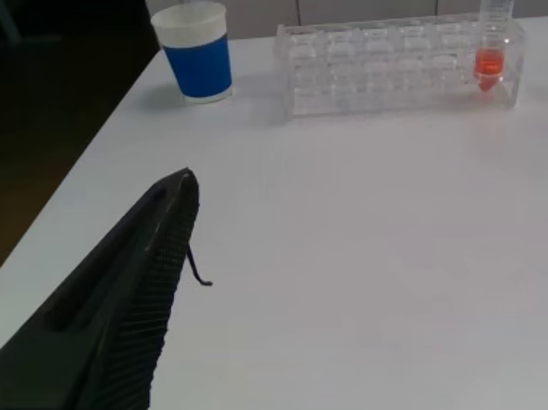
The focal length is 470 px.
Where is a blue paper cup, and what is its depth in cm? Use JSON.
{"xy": [190, 26], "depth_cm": 46.7}
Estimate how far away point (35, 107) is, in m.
2.298
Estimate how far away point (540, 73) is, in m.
0.525
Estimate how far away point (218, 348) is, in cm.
28.7
